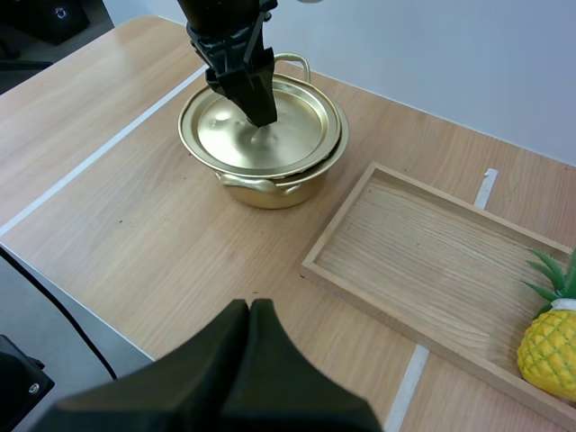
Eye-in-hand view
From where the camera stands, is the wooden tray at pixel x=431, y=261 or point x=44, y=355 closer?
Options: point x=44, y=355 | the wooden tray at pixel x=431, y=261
the wooden tray at pixel x=431, y=261

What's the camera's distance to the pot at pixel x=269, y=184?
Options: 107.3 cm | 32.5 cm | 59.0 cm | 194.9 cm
32.5 cm

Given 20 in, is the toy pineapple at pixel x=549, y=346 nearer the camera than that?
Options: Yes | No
Yes

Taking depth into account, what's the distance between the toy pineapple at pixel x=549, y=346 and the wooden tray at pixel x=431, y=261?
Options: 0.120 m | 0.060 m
0.120 m

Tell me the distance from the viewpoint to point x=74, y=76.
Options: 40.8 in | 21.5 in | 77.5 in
21.5 in

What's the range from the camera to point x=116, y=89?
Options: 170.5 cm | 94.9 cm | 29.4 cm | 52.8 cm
52.8 cm

